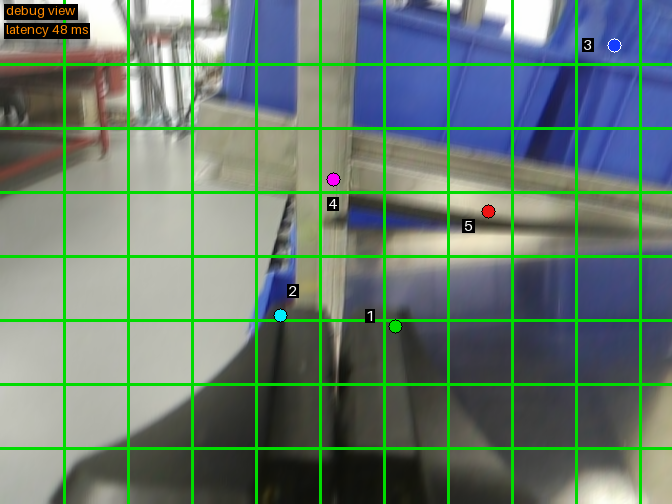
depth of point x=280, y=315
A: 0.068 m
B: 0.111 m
B: 0.111 m
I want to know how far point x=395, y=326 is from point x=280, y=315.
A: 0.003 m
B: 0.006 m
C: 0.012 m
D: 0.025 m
D: 0.025 m
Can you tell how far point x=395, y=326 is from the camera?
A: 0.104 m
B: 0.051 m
A: 0.104 m
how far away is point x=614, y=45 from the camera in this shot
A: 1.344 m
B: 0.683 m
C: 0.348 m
B: 0.683 m
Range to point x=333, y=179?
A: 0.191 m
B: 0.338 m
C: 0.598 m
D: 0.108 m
C: 0.598 m
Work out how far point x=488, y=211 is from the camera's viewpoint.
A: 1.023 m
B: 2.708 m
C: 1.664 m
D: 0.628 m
D: 0.628 m
